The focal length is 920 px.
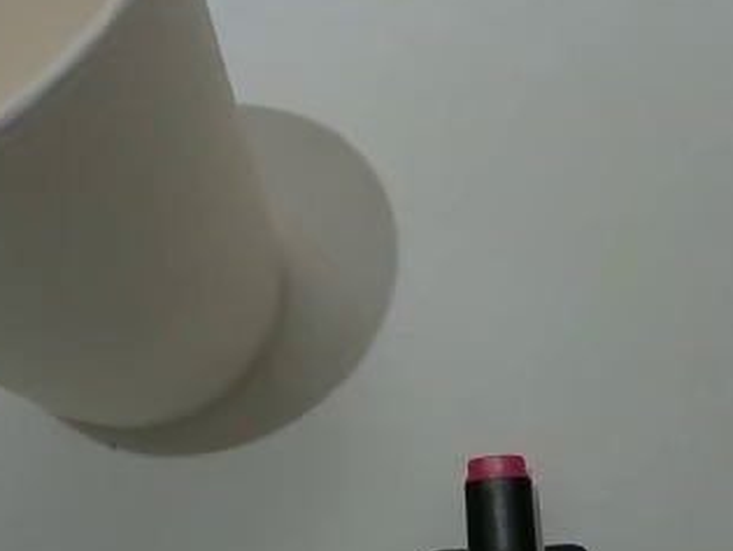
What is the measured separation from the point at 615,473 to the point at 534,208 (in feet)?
0.222

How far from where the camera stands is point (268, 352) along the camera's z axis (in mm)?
212

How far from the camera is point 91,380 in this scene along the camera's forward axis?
0.559ft

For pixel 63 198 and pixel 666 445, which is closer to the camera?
pixel 63 198

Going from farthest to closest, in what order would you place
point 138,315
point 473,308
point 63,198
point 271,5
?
point 271,5, point 473,308, point 138,315, point 63,198

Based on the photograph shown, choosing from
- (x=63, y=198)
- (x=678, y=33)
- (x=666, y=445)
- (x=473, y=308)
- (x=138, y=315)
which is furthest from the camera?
(x=678, y=33)

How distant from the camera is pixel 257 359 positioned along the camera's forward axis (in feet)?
0.688

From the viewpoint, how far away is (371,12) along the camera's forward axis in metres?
0.258

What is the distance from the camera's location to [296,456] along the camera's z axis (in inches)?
7.97

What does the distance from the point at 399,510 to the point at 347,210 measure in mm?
75

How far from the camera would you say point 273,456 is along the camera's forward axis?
0.203m

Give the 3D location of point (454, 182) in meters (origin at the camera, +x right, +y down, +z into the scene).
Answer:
(0.022, -0.023, 0.228)

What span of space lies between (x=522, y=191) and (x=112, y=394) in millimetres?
106

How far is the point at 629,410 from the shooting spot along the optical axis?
0.640 ft

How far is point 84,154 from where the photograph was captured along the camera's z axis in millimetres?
119

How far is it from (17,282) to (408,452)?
0.313 feet

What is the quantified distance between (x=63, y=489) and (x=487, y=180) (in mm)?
121

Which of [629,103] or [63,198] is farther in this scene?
[629,103]

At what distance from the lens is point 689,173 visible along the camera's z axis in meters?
0.219

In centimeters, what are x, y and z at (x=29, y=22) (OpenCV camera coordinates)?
(-6.2, -4.7, 18.1)

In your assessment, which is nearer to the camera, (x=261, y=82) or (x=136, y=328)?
(x=136, y=328)

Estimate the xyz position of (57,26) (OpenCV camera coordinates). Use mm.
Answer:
(-57, -47, 181)

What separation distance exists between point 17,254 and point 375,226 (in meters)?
0.110
